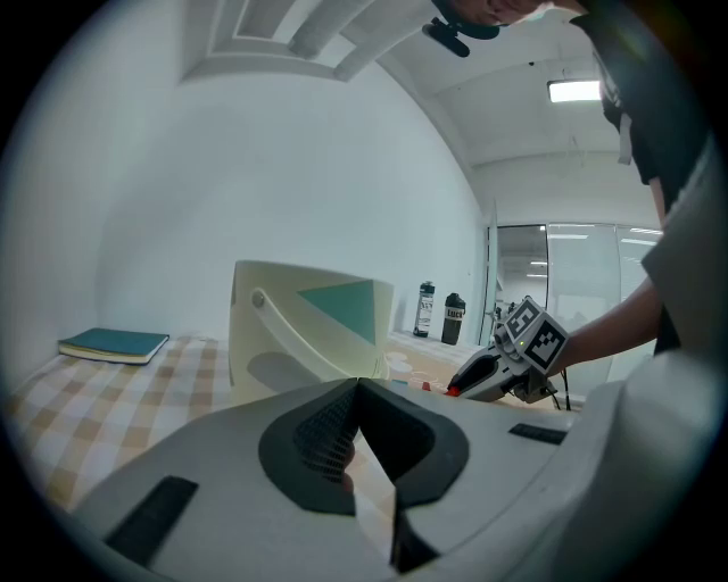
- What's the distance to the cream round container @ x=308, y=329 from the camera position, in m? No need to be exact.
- 0.1 m.
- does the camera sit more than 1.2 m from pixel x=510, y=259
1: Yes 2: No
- 1
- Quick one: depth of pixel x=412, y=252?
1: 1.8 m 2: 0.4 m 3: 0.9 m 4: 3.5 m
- 3
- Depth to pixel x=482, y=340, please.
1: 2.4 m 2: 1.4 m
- 1
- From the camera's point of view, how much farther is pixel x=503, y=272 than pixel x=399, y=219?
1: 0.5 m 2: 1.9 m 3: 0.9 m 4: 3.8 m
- 2
